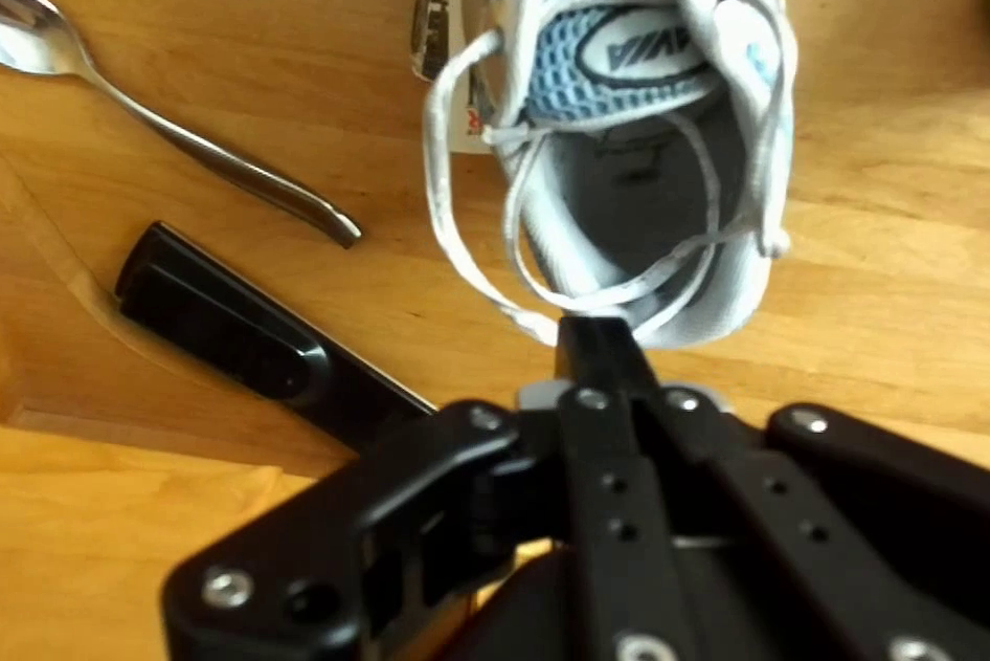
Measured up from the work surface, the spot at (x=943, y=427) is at 0 centimetres.
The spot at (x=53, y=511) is 19 centimetres above the work surface.
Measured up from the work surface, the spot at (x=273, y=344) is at 3 centimetres.
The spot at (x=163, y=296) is 3 centimetres above the work surface.
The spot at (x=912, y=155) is 0 centimetres above the work surface.
